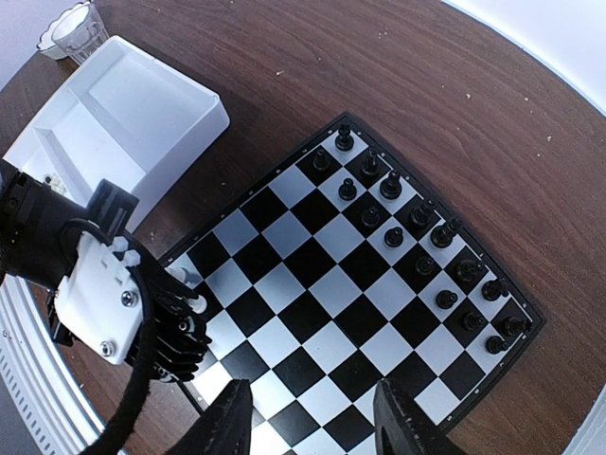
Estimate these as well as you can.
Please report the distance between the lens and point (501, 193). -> ~28.4 cm
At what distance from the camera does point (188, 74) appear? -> ~36.7 cm
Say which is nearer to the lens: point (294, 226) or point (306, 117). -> point (294, 226)
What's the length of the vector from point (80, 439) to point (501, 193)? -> ~52.2 cm
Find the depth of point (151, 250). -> ~29.6 cm
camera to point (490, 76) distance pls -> ~33.1 cm
